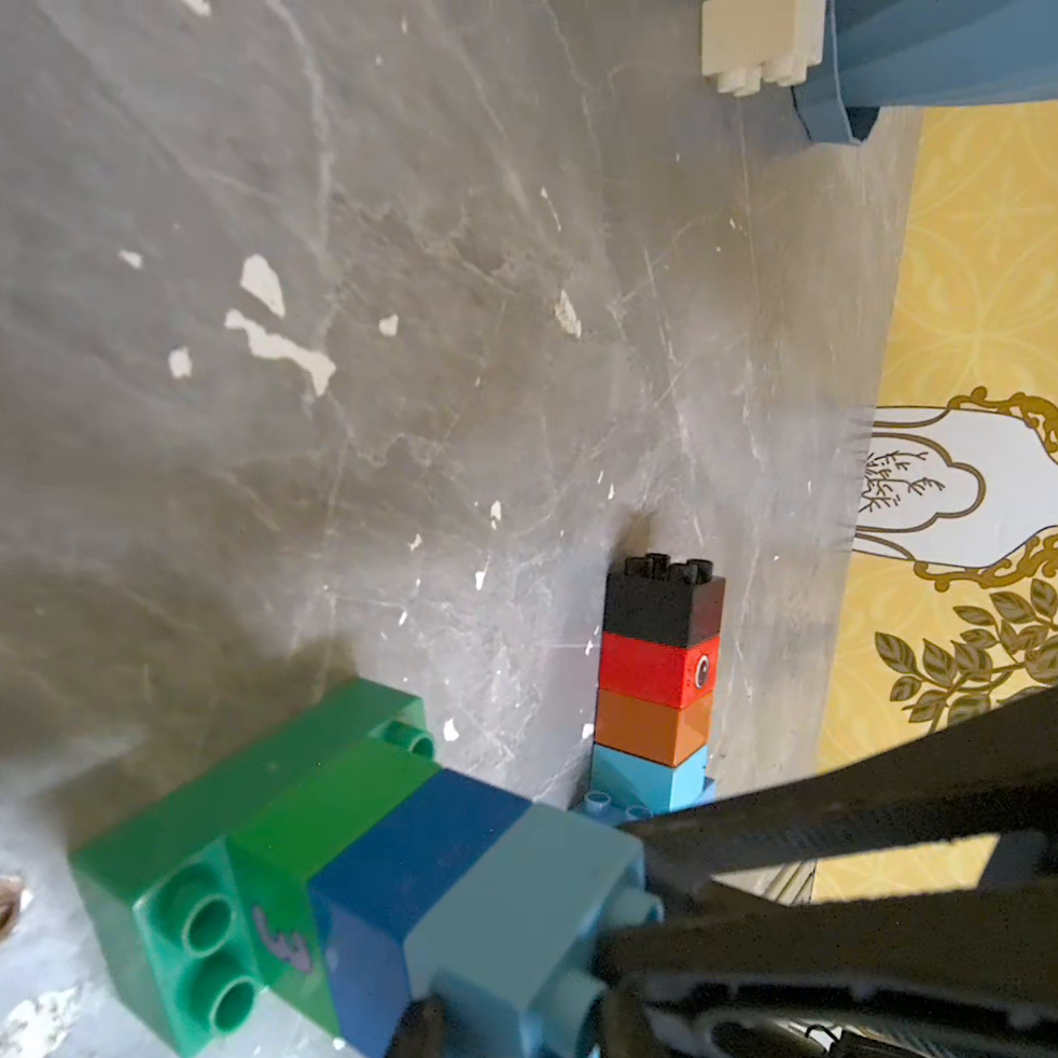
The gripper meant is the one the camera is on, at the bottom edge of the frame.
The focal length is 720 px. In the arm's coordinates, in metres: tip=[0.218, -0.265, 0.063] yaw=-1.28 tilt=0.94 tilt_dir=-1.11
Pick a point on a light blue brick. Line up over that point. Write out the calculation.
Light blue brick: at (513, 896)
Going straight down, the gripper lands at: (502, 1035)
Offset right in the image ≈ 0.008 m
Offset up in the image ≈ 0.013 m
Image right, in the arm's axes = (cos(yaw), sin(yaw)) = (cos(-1.28), sin(-1.28)) = (0.287, -0.958)
Image up, in the arm's axes = (-sin(yaw), cos(yaw)) = (0.958, 0.287)
Move = offset right · image right + offset up · image up = 0.008 · (0.287, -0.958) + 0.013 · (0.958, 0.287) = (0.015, -0.004) m
New position = tip + move = (0.218, -0.265) + (0.015, -0.004) = (0.233, -0.269) m
Distance to move = √(0.015² + (-0.004)²) = 0.016 m
Lined up already (within 0.02 m)? 0.016 < 0.02, so yes
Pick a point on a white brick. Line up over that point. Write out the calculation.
White brick: at (765, 44)
Going straight down, the gripper lands at: (502, 1035)
Offset right in the image ≈ 0.218 m
Offset up in the image ≈ 0.170 m
Image right, in the arm's axes = (cos(yaw), sin(yaw)) = (cos(-1.28), sin(-1.28)) = (0.287, -0.958)
Image up, in the arm's axes = (-sin(yaw), cos(yaw)) = (0.958, 0.287)
Move = offset right · image right + offset up · image up = 0.218 · (0.287, -0.958) + 0.170 · (0.958, 0.287) = (0.225, -0.160) m
New position = tip + move = (0.218, -0.265) + (0.225, -0.160) = (0.443, -0.425) m
Distance to move = √(0.225² + (-0.160)²) = 0.276 m
Lined up already (within 0.02 m)? 0.276 ≥ 0.02, so no
